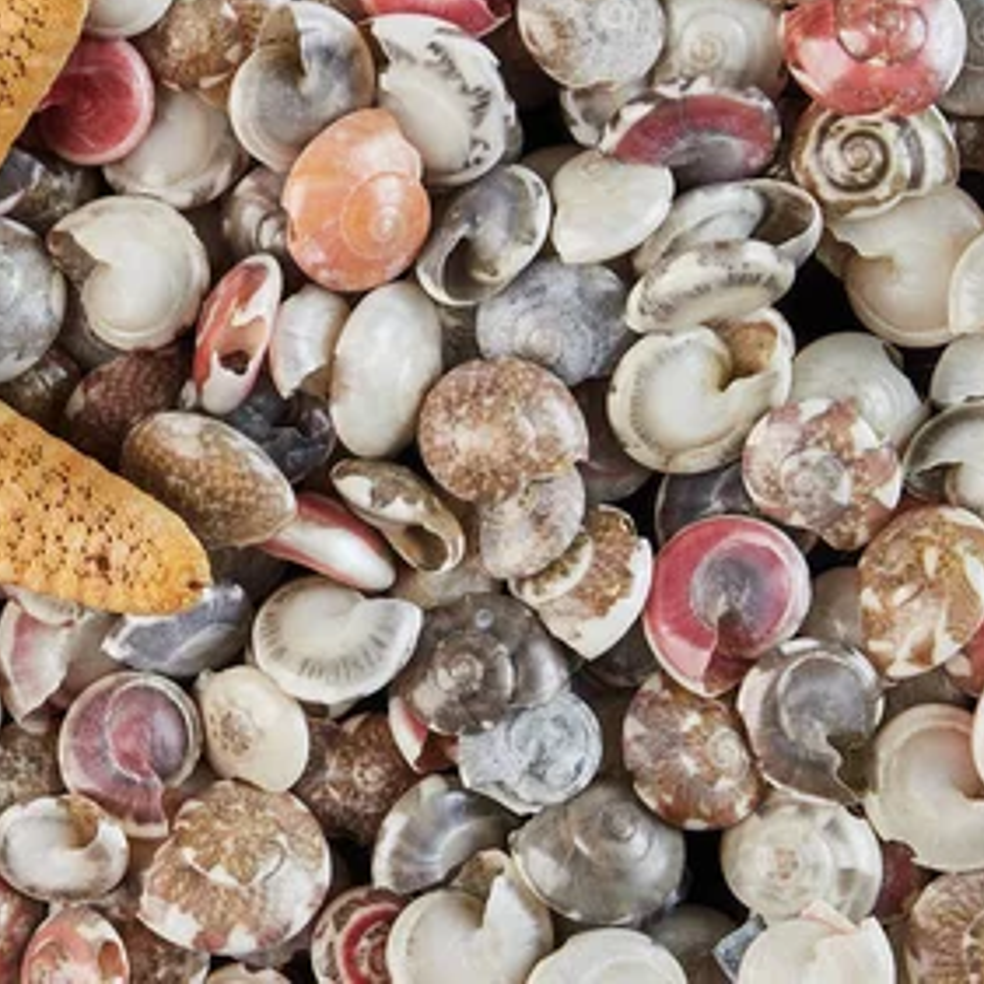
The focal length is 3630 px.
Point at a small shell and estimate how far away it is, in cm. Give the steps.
Pixel: (236, 873)
Endpoints: (145, 922), (316, 824)
Span in the image = sqrt((316 - 145)**2 + (922 - 824)**2) = 197 px
True span ~ 1.5 cm
Depth = focal length * true span / span in the image = 3630 * 1.5 / 197 = 27.6 cm
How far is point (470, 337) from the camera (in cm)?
27.9
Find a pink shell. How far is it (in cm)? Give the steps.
Pixel: (723, 600)
Endpoints: (670, 674), (775, 527)
Span in the image = sqrt((775 - 670)**2 + (674 - 527)**2) = 181 px
True span ~ 1.4 cm
Depth = focal length * true span / span in the image = 3630 * 1.4 / 181 = 28.1 cm
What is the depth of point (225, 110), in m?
0.280
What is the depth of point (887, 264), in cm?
27.6
